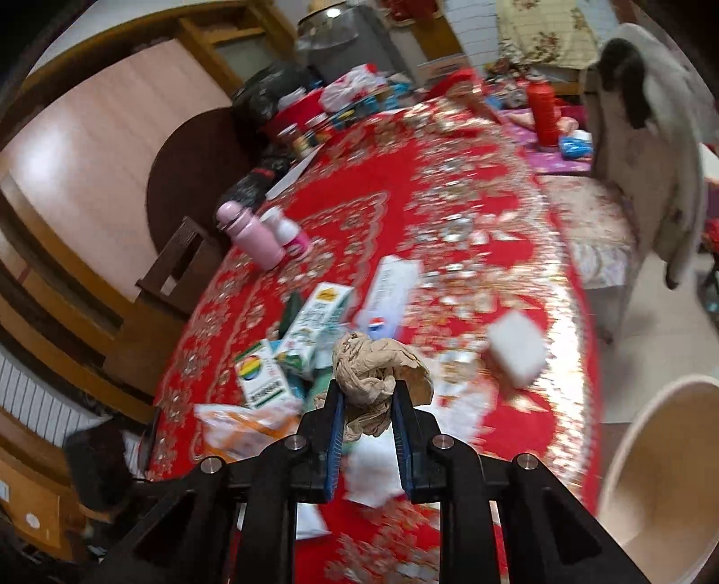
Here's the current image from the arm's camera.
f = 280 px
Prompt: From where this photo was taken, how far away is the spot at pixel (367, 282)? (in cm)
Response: roughly 38 centimeters

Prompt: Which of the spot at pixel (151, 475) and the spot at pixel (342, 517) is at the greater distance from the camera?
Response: the spot at pixel (151, 475)

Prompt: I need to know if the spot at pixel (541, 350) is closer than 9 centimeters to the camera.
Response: no

